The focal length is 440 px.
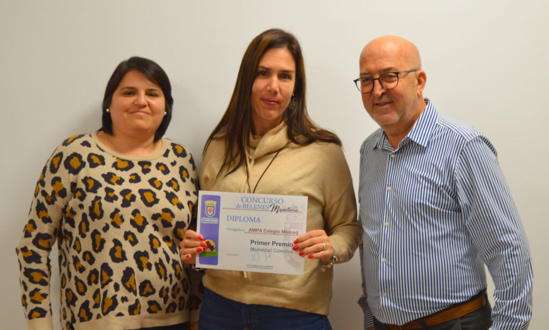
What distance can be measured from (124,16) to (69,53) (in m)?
0.35

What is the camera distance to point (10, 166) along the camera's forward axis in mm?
2320

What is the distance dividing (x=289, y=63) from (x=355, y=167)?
2.31 feet

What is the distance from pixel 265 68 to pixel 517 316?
1.30m

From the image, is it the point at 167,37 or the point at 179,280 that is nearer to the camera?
the point at 179,280

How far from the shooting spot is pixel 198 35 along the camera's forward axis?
229cm

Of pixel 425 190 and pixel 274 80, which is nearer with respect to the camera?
pixel 425 190

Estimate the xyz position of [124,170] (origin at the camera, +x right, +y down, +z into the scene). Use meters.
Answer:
(-0.65, 0.02, 1.91)

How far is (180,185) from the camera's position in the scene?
201cm

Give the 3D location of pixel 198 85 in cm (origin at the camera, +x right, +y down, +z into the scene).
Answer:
(-40, -42, 231)

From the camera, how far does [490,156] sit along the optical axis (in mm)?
1490

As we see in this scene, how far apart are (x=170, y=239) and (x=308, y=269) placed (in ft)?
2.03

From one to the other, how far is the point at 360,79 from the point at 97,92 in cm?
140

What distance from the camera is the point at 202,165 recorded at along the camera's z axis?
2086 mm

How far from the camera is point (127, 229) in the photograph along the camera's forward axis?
184 centimetres

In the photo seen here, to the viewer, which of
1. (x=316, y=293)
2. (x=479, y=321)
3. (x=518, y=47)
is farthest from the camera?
(x=518, y=47)

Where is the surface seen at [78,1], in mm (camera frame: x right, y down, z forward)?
(-1022, -852, 2295)

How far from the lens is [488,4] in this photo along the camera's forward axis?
220 centimetres

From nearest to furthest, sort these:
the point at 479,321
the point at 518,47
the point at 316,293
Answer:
1. the point at 479,321
2. the point at 316,293
3. the point at 518,47

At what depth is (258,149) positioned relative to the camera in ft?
6.24

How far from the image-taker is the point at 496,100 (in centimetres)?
222

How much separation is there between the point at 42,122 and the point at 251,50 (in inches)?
48.3
